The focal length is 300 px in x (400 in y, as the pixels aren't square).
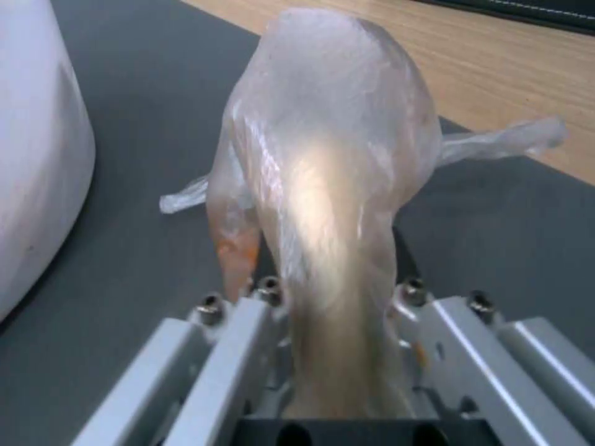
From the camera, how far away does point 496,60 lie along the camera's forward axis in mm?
216

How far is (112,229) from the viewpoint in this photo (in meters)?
0.156

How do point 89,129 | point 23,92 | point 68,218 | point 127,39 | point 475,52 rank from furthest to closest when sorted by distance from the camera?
point 127,39
point 475,52
point 89,129
point 68,218
point 23,92

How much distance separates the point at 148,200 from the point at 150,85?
0.312 ft

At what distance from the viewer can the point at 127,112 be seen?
0.683 feet

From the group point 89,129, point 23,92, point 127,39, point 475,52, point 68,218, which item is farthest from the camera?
point 127,39

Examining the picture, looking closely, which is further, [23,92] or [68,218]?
[68,218]

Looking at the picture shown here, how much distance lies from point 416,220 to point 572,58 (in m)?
0.171

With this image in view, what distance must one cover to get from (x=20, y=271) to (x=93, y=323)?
0.039 meters

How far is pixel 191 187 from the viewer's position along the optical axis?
166mm

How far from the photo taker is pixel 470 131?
0.581ft

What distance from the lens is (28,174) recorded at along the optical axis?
127 mm

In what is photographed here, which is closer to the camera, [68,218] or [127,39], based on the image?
[68,218]

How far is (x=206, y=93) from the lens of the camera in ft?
0.703

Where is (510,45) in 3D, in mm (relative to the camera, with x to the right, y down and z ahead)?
(157, -101, 225)

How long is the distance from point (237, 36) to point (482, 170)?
0.665 ft

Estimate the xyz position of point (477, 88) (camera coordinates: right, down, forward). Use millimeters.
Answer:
(117, -68, 200)

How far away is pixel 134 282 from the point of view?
0.140 metres

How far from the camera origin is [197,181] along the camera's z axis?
0.168 meters

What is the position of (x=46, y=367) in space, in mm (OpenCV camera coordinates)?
(-104, 44, 123)

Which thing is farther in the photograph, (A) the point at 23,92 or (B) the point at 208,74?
(B) the point at 208,74

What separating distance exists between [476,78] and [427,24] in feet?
0.221

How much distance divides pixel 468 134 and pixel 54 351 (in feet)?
0.716
